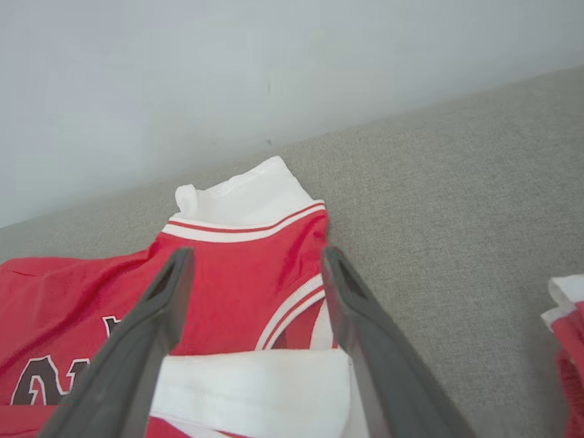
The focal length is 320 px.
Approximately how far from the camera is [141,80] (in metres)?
0.437

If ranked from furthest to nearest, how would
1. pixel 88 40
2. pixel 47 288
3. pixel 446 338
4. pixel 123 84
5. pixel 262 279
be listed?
pixel 123 84
pixel 88 40
pixel 47 288
pixel 262 279
pixel 446 338

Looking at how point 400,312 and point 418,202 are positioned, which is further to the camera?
point 418,202

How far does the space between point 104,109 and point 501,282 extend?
1.739 feet

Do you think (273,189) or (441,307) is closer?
(441,307)

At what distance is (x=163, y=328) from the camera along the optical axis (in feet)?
0.254

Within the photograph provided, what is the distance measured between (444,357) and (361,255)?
0.265 ft

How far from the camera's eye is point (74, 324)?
0.848 feet

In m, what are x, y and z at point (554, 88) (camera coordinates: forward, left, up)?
(0.306, -0.241, 0.120)

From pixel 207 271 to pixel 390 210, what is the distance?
0.492 feet

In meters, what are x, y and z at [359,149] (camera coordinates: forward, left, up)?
(0.318, -0.065, 0.067)

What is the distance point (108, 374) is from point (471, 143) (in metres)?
0.303

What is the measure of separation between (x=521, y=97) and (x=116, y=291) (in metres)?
0.403

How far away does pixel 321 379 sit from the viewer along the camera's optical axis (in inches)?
6.88

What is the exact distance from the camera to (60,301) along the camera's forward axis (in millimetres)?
259

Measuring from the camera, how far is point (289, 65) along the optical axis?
43.3cm

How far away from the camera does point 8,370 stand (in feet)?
0.824

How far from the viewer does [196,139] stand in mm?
520

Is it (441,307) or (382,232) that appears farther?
(382,232)

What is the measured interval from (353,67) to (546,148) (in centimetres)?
26.4

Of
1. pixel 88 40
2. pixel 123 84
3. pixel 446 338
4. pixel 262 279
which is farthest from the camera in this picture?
pixel 123 84

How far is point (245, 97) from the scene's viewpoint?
1.530ft

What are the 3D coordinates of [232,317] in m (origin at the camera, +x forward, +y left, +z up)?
(0.223, 0.042, -0.069)
